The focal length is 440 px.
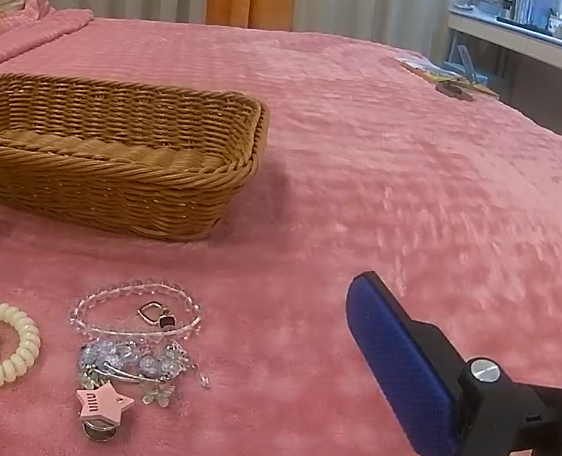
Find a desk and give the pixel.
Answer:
(555, 52)

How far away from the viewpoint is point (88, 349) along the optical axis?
187 mm

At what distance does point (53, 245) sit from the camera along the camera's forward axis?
0.826 feet

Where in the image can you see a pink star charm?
[105, 403]

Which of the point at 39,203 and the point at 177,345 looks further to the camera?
the point at 39,203

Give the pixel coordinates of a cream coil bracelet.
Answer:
[13,343]

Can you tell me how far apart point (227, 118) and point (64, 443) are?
0.311 metres

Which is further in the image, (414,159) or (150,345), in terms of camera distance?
(414,159)

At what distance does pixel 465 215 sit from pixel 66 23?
3.789 ft

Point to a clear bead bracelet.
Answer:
(137, 308)

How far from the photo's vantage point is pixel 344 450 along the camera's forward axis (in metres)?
0.171

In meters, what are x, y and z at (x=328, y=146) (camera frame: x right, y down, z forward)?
(0.052, -0.086, 0.467)

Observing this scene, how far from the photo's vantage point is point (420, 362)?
0.270 ft

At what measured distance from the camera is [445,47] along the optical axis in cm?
209.1

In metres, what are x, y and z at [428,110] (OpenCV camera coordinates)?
(0.259, -0.186, 0.698)

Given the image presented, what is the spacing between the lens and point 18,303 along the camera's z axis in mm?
202

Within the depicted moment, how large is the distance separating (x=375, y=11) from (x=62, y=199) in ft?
6.868

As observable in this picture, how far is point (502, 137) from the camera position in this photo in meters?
0.639

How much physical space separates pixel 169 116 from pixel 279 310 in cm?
23.1

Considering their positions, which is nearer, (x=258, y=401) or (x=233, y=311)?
(x=258, y=401)

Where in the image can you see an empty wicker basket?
(87, 152)

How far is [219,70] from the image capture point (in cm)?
73.6
